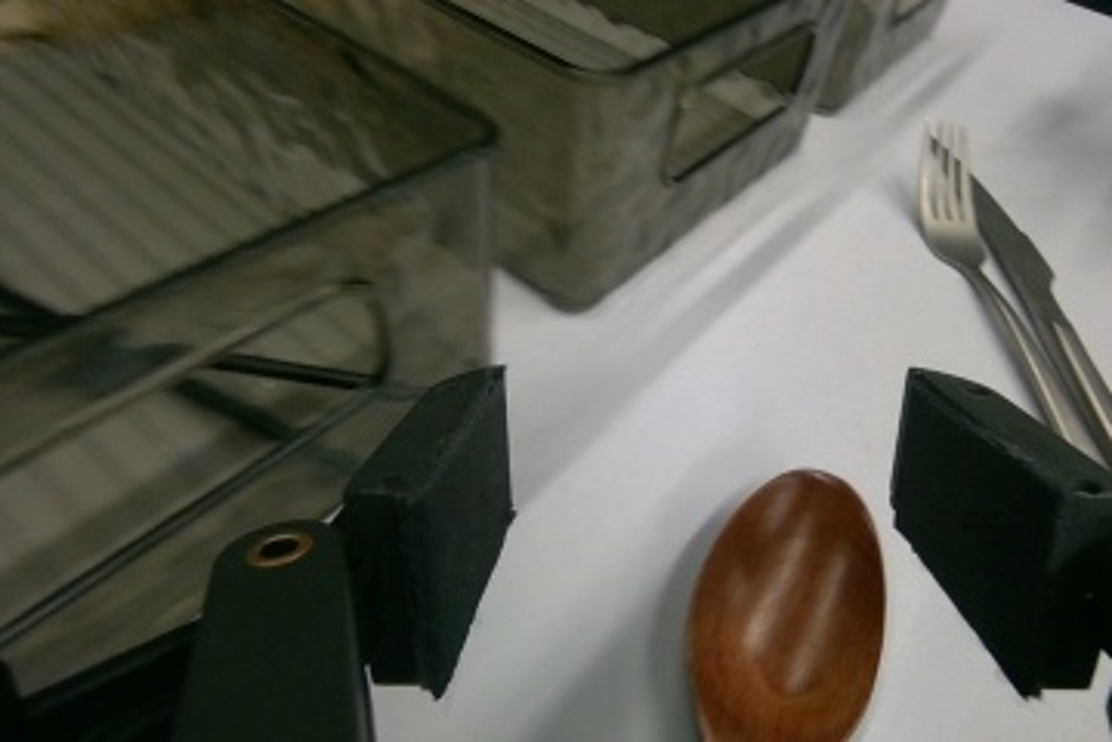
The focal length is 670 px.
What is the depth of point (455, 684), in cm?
13.9
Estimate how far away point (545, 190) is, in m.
0.18
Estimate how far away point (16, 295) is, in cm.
18.3
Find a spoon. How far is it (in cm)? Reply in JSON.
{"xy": [789, 604], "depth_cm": 14.0}
